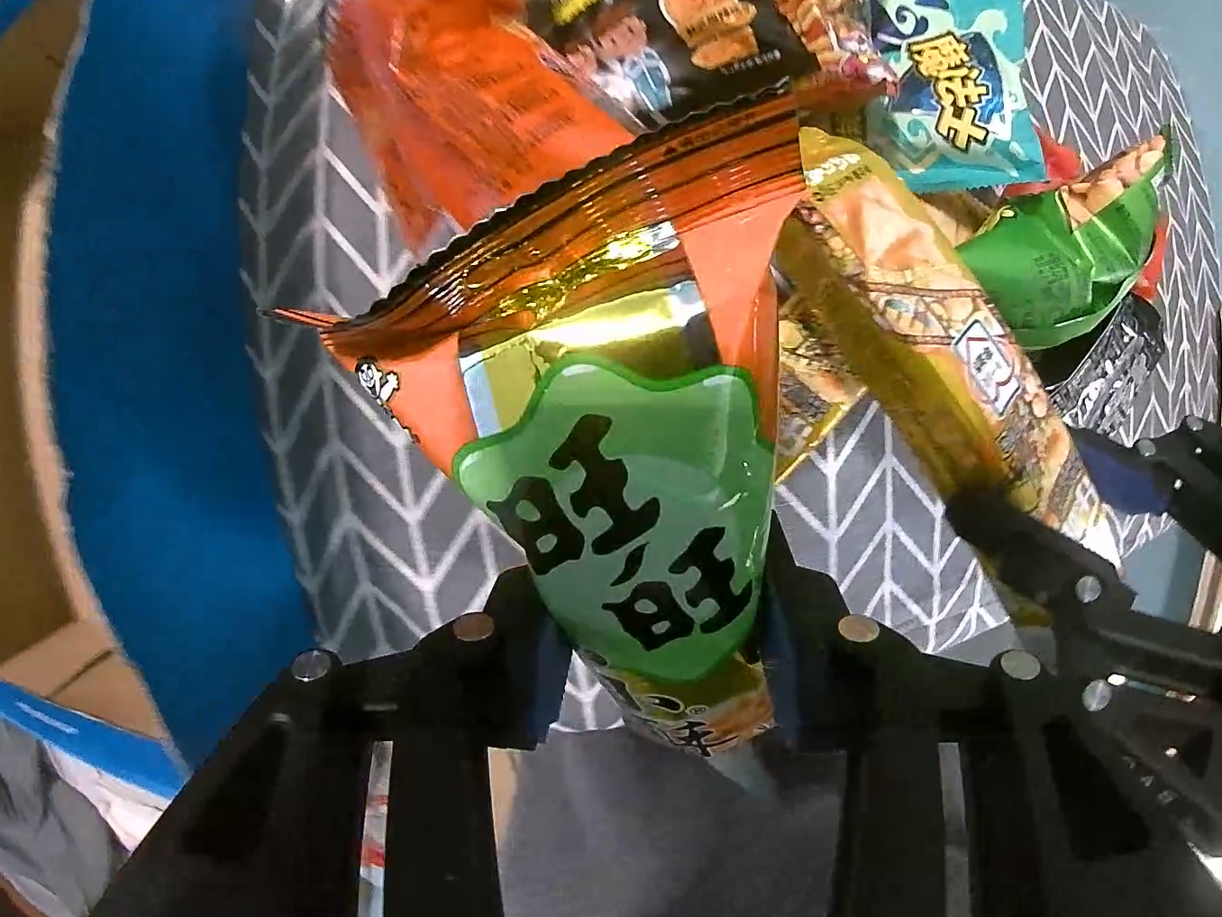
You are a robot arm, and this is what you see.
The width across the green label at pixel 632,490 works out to 44 millimeters.
